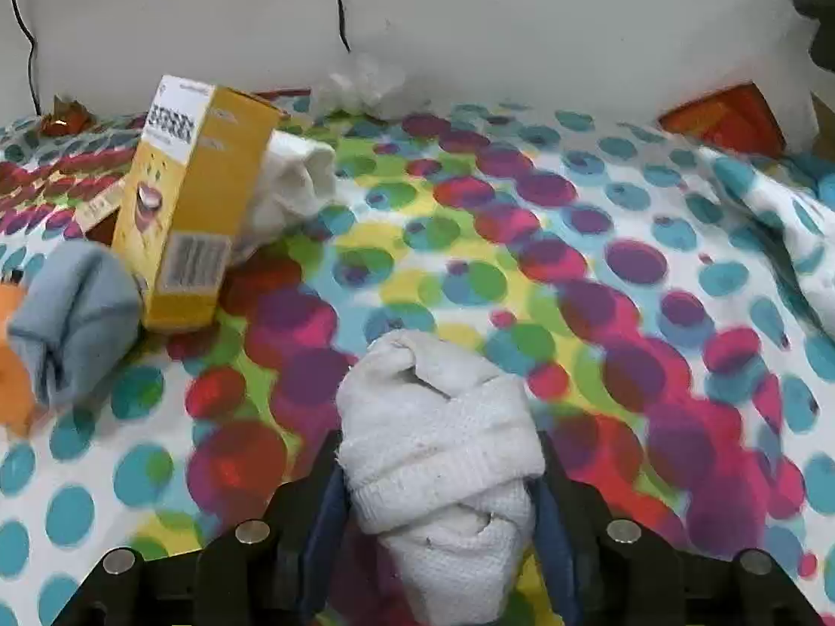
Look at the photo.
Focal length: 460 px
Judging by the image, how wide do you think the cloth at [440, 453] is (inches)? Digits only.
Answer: 1.7
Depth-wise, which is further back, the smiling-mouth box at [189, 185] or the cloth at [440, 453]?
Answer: smiling-mouth box
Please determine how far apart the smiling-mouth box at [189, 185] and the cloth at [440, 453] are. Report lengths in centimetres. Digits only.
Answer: 11.2
